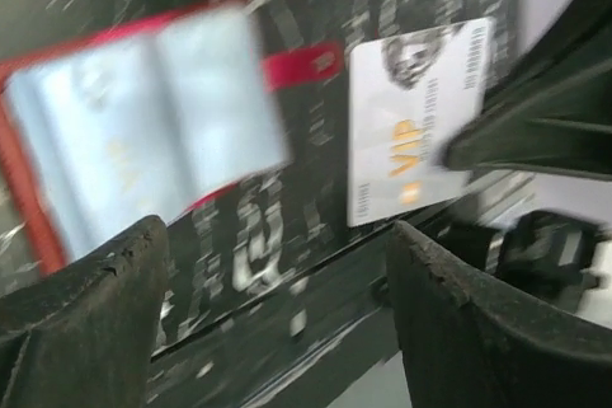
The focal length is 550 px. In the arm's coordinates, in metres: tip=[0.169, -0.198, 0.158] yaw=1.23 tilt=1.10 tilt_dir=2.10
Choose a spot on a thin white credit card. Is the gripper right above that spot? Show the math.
Thin white credit card: at (418, 73)
Where the gripper would land: (35, 172)
Gap right in the picture ≈ 0.072 m
Gap up in the picture ≈ 0.040 m
Picture right, in the arm's axes = (cos(yaw), sin(yaw)) = (cos(1.23), sin(1.23)) = (0.334, 0.942)
Picture up, in the arm's axes = (-sin(yaw), cos(yaw)) = (-0.942, 0.334)
Move = gap right × picture right + gap up × picture up = 0.072 × (0.334, 0.942) + 0.040 × (-0.942, 0.334) = (-0.014, 0.081) m
Target = tip + move = (0.169, -0.198) + (-0.014, 0.081) = (0.155, -0.117) m
Distance to move = √((-0.014)² + 0.081²) = 0.082 m
Lined up (within 0.02 m)? 0.082 ≥ 0.02, so no
